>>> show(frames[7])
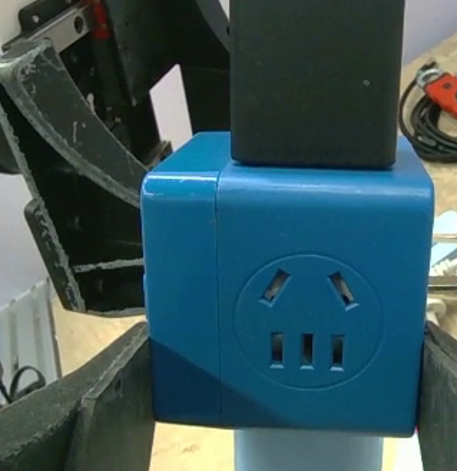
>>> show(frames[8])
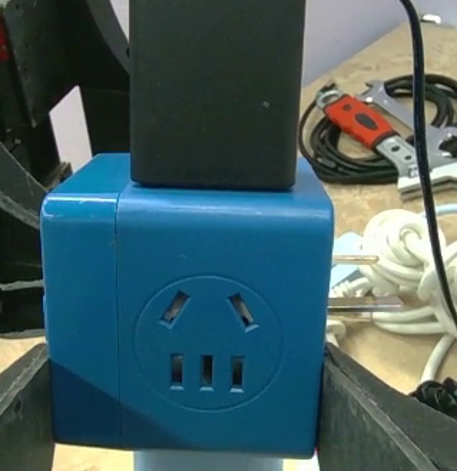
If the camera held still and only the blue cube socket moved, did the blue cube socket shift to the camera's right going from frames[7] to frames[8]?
no
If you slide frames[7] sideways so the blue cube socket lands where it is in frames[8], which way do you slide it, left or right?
left
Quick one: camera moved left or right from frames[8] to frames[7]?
left
